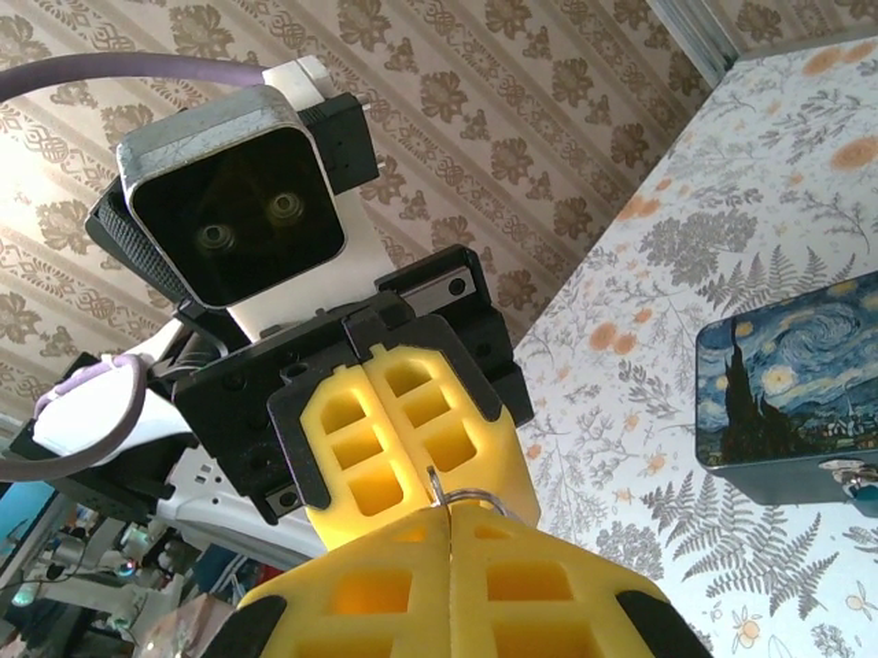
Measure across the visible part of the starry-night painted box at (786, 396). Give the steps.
Real size ≈ 14.6 cm
Endpoints: (786, 300), (786, 502)
Apparent size = 502 - 300 = 202 px
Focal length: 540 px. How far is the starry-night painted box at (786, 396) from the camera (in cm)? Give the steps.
Distance from the camera = focal length · real size / apparent size = 540 · 14.6 / 202 = 39.0 cm
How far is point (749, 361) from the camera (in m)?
0.39
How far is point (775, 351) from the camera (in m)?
0.38
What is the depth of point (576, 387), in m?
0.64
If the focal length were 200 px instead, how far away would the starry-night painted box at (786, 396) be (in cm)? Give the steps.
Distance from the camera = focal length · real size / apparent size = 200 · 14.6 / 202 = 14.5 cm
